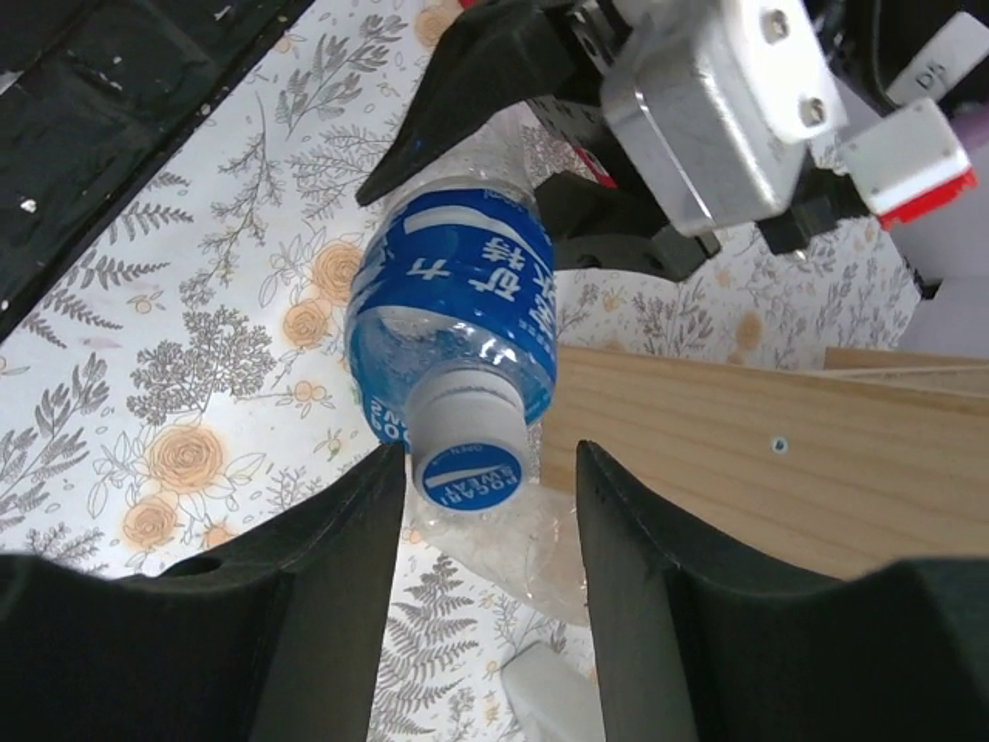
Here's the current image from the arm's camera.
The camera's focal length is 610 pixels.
- the label near x=946, y=61 L/R: right
- side shift to align with the bottle: left: 1.0cm
- axial distance tip to the label near x=946, y=61: 9.7cm
- depth at the bottle: 15.7cm
